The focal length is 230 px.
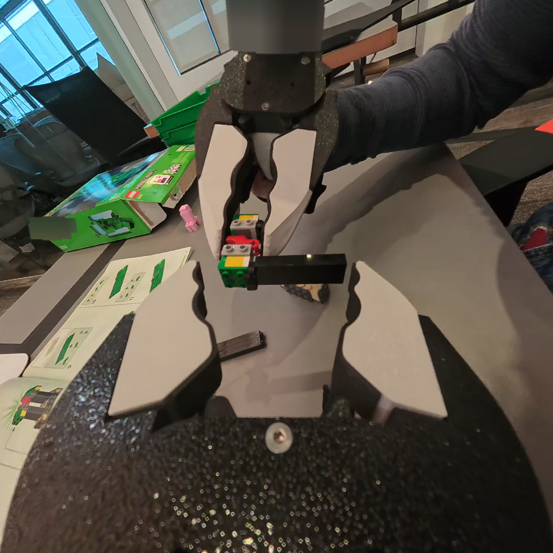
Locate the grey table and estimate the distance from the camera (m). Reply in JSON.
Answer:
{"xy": [419, 239], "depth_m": 0.235}

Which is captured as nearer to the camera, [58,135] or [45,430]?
[45,430]

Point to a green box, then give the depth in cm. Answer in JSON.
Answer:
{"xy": [119, 206], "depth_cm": 40.4}

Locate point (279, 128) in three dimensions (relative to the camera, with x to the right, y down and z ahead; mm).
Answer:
(2, -105, 164)

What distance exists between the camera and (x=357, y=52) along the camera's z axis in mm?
541

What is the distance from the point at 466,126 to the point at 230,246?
1.092 feet

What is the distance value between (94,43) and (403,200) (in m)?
5.112

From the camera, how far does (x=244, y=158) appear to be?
152 millimetres

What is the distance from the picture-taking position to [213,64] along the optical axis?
3.308 meters

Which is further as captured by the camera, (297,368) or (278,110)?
(297,368)

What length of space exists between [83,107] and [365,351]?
1578 mm

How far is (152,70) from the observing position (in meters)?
3.296

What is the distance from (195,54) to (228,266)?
458.9 centimetres

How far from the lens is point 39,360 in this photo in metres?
0.302

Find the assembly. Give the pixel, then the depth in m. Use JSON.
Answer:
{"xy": [236, 269], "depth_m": 0.123}

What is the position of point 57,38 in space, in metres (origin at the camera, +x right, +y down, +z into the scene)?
(-3.054, -3.318, 3.230)

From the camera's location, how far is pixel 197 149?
157 mm

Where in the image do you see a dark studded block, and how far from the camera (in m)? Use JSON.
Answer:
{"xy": [308, 291], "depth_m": 0.220}

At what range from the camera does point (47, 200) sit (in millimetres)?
2731

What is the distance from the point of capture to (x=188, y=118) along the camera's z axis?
1.580ft

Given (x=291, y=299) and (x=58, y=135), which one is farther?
(x=58, y=135)
